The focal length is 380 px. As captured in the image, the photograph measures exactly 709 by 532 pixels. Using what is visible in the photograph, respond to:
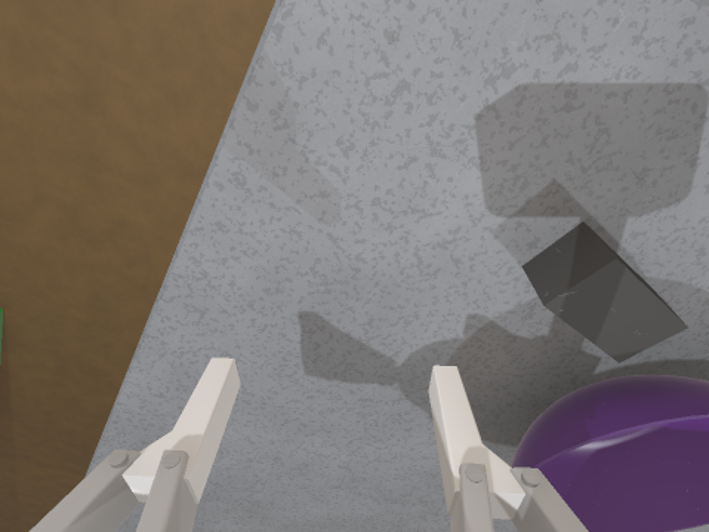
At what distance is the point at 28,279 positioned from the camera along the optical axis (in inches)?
38.94

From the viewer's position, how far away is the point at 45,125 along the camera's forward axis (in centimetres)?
74.6

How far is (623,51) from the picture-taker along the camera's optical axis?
12.5 cm

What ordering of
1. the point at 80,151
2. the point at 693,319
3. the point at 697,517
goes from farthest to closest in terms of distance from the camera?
1. the point at 80,151
2. the point at 697,517
3. the point at 693,319

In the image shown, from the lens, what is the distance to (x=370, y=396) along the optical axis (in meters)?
0.24

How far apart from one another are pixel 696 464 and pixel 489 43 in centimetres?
30.2

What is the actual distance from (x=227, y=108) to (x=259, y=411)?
646 mm

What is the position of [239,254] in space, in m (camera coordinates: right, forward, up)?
(-0.053, 0.174, 0.005)

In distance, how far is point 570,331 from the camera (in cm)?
20.7

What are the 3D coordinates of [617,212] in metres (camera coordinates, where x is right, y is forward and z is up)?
(0.110, 0.162, 0.022)

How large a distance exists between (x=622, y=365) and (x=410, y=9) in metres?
0.22

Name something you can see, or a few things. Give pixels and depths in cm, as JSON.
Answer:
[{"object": "block", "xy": [601, 295], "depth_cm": 15.5}, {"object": "bowl", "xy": [635, 463], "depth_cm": 27.1}]

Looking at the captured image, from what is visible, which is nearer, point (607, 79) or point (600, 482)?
point (607, 79)

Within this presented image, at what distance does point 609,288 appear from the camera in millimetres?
152

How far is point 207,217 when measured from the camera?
0.532 ft

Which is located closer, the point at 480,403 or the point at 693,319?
the point at 693,319

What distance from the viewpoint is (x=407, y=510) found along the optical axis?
36.2cm
